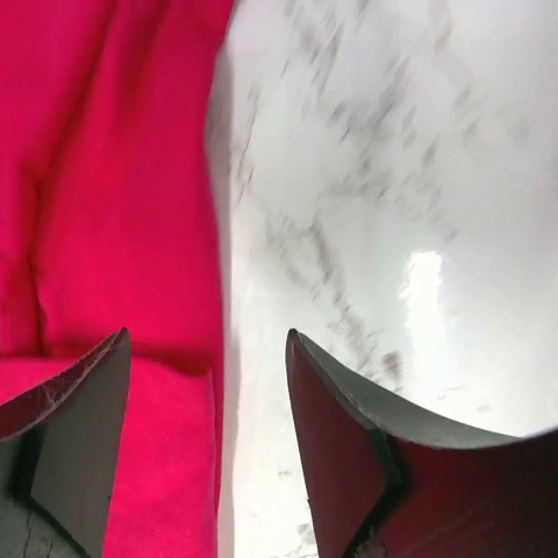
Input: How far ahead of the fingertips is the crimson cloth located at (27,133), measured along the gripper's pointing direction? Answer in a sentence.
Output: The crimson cloth located at (27,133) lies ahead of the gripper tips, along the gripper axis, by 10.3 cm.
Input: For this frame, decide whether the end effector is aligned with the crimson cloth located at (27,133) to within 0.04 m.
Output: no
